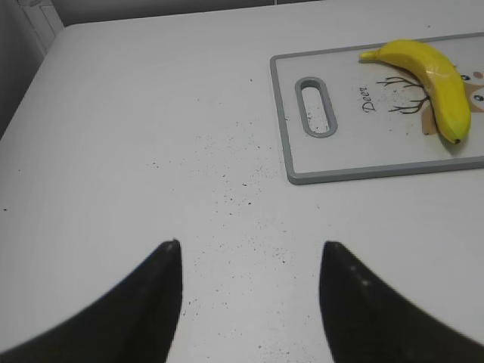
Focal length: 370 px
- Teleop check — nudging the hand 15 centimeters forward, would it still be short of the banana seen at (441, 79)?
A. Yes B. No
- A
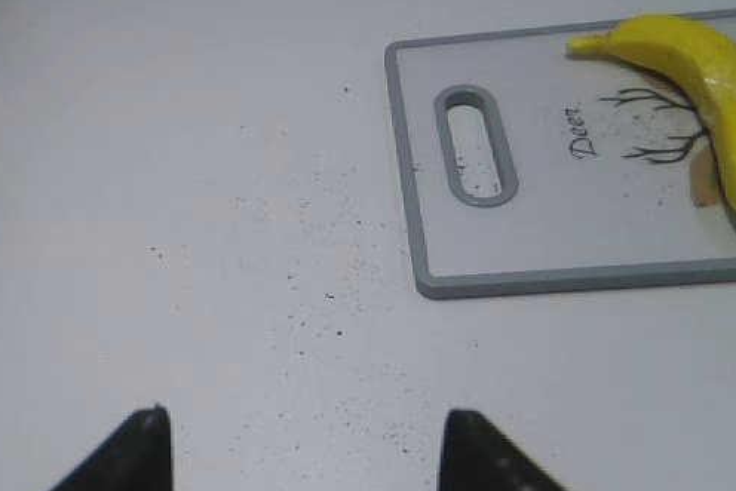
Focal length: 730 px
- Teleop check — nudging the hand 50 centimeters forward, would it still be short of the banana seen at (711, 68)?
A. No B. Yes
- A
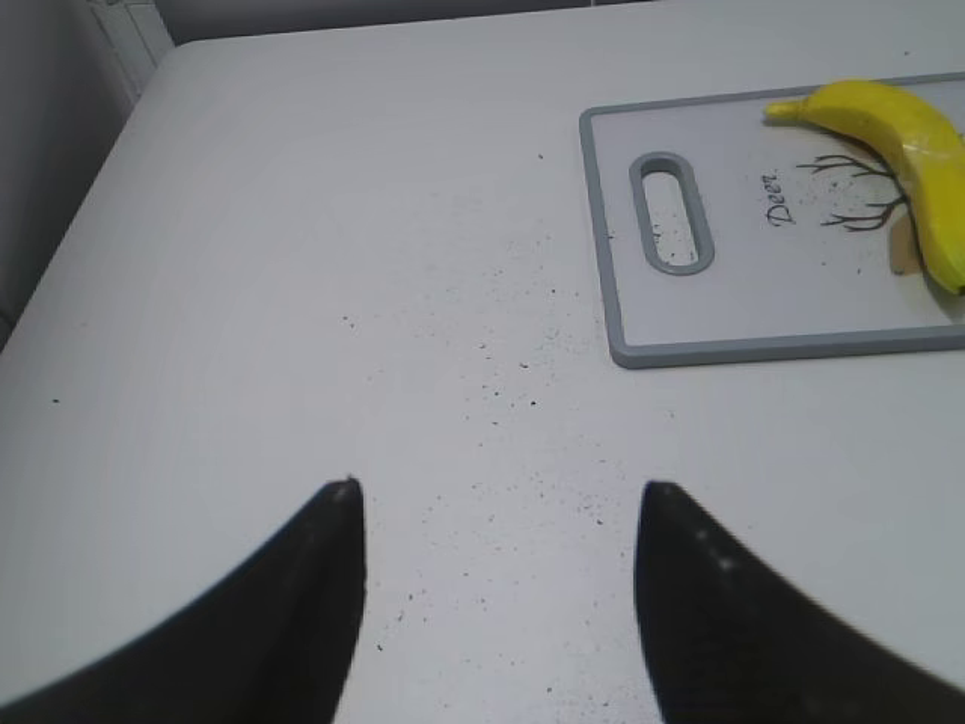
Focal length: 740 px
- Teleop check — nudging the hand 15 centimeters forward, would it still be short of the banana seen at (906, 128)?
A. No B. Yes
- B
